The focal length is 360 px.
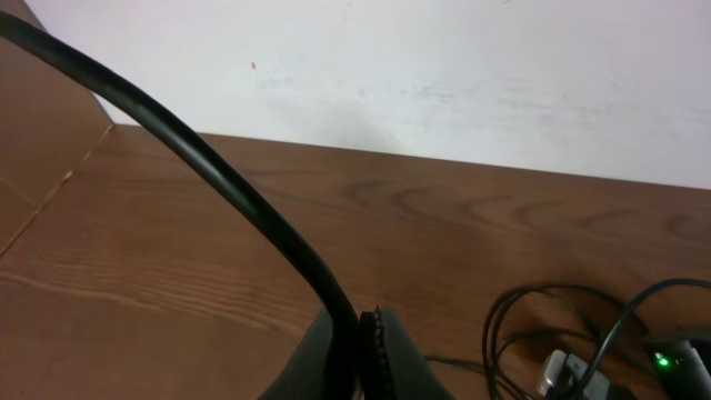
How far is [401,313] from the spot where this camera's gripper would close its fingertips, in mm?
434

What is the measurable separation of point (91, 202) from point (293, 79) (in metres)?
0.419

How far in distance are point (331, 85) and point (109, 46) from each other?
37.9 centimetres

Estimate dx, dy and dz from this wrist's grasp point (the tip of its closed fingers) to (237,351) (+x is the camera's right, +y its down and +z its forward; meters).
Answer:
(-0.161, 0.168, 0.384)

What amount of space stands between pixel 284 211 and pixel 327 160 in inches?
5.22

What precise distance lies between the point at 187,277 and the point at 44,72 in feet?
1.415

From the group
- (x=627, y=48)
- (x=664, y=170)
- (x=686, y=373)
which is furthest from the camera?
(x=664, y=170)

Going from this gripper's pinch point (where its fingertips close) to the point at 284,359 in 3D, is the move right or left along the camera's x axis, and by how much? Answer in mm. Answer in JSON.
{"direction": "left", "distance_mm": 95}

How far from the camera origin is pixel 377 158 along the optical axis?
26.71 inches

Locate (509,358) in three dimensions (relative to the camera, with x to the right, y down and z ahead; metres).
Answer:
(0.197, 0.206, 0.468)

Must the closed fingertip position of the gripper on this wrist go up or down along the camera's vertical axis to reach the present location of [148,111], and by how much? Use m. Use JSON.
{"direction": "up", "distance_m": 0.051}

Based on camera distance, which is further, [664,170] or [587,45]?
[664,170]

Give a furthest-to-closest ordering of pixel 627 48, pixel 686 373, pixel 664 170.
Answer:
pixel 664 170 → pixel 627 48 → pixel 686 373

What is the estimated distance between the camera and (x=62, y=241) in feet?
1.914

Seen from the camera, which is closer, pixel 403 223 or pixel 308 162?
pixel 403 223

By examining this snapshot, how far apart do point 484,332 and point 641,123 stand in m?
0.397

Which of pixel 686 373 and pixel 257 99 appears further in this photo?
pixel 257 99

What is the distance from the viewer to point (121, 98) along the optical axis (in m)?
0.069

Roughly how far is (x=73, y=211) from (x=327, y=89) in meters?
0.487

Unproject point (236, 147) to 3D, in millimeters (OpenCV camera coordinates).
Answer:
(-238, -104, 702)

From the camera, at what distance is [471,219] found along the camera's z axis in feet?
1.958

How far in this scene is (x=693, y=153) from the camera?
571 millimetres

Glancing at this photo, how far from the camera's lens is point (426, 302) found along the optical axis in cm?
51.5

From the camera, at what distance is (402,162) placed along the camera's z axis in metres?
0.672

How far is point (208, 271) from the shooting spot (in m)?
0.548

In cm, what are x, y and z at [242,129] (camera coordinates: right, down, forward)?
(-22.4, -13.8, 69.9)

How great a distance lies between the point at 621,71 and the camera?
48.6cm
